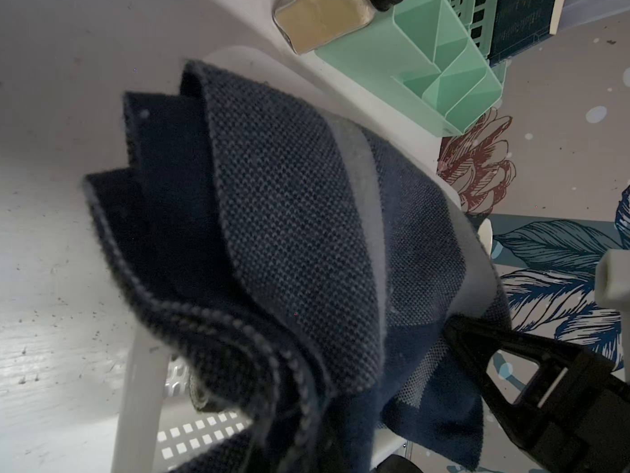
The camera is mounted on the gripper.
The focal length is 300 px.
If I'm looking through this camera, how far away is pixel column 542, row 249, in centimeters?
around 52.7 cm

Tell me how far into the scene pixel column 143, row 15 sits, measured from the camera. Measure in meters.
around 0.197 m

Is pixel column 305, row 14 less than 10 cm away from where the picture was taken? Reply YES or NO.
NO

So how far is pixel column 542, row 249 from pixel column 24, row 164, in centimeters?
around 65.4 cm

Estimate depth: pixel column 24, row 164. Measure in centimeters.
around 16.0 cm

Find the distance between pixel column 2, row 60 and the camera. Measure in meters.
around 0.150 m

